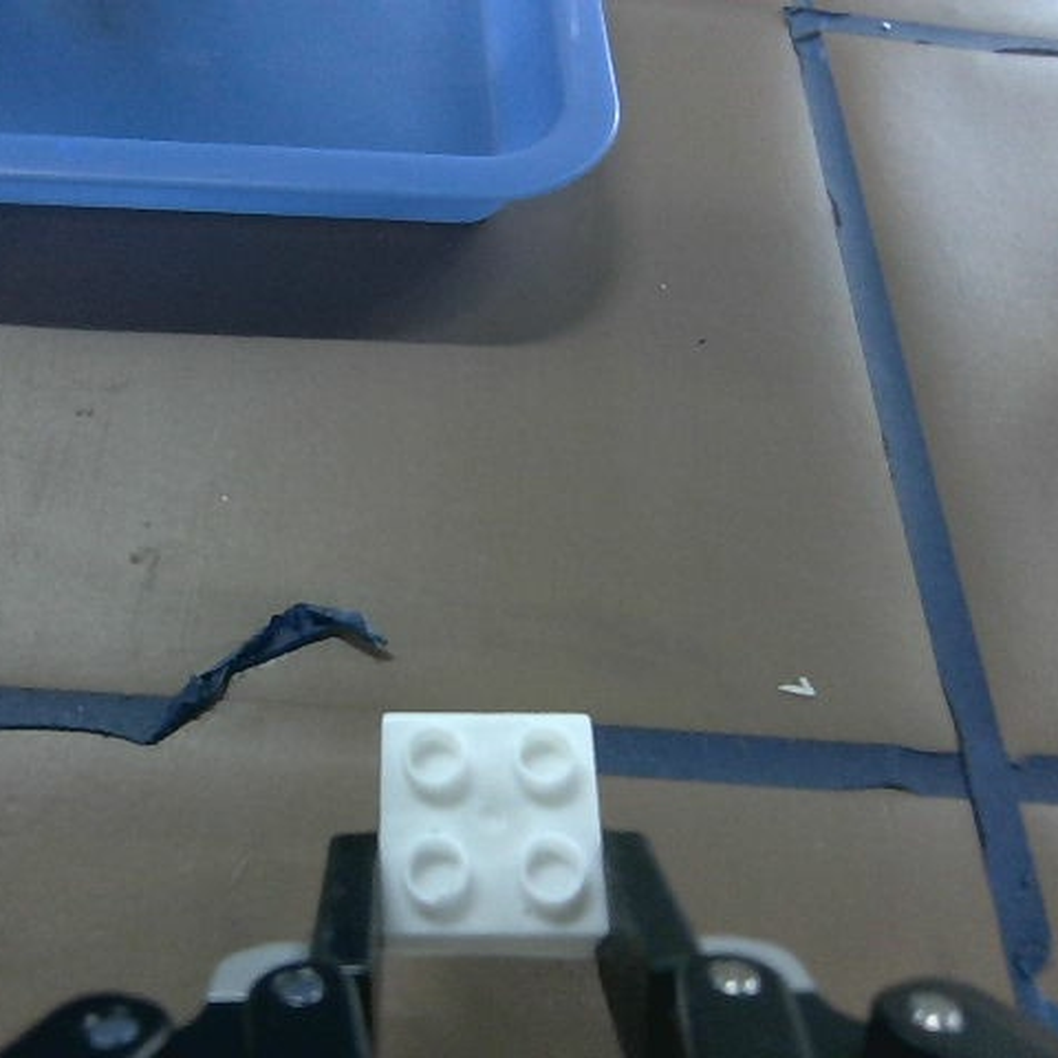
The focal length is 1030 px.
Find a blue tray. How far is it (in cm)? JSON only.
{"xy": [322, 109], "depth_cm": 28.4}
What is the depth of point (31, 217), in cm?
25.5
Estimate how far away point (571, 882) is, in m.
0.14
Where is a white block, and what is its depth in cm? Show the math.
Position in the image: (488, 794)
Edge pixels: (493, 715), (493, 953)
Size in the image = 953 - 715 = 238 px
True size ≈ 3.3 cm
Depth = focal length * true size / size in the image = 1030 * 3.3 / 238 = 14.3 cm
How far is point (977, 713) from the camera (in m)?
0.21
